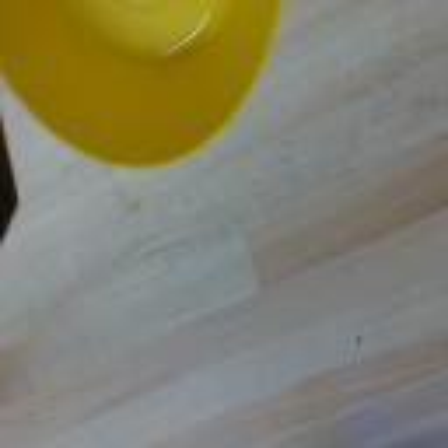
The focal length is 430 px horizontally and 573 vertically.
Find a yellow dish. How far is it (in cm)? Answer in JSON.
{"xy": [127, 82], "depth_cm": 20.2}
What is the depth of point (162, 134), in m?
0.189
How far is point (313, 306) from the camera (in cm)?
28.1
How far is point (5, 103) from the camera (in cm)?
21.7
